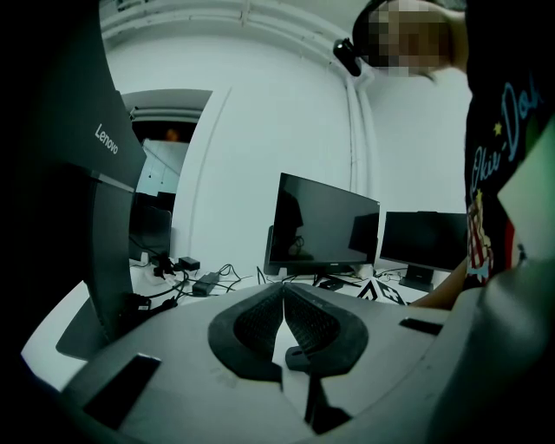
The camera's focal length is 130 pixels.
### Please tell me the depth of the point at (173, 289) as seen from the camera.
31.3 cm

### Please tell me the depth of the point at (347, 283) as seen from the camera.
58.6 cm

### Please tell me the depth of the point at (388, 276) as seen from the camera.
70.6 cm

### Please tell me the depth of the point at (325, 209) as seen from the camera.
55.3 cm

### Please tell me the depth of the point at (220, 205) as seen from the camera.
62.3 cm

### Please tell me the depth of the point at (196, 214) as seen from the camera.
58.4 cm

